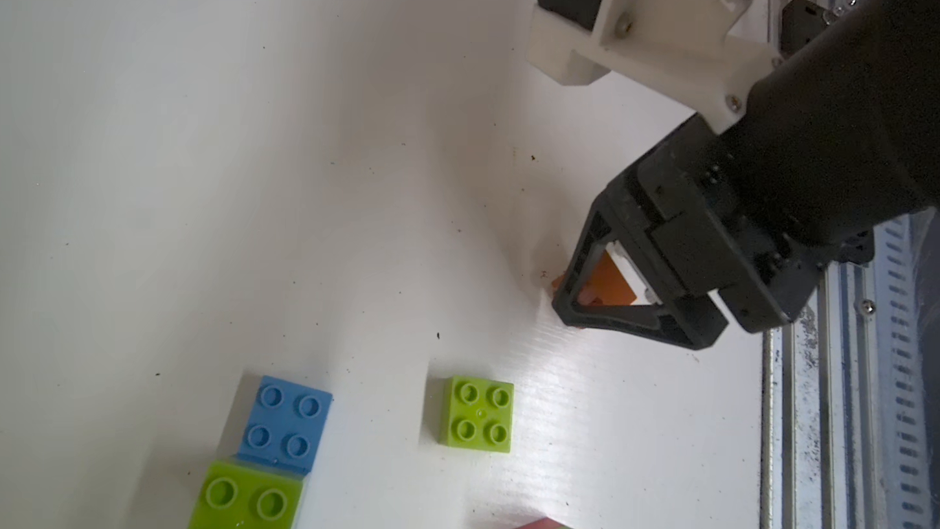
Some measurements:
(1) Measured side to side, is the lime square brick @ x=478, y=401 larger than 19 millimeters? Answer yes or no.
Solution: Yes.
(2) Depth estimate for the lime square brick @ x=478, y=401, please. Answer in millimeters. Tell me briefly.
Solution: About 210 millimeters from the camera.
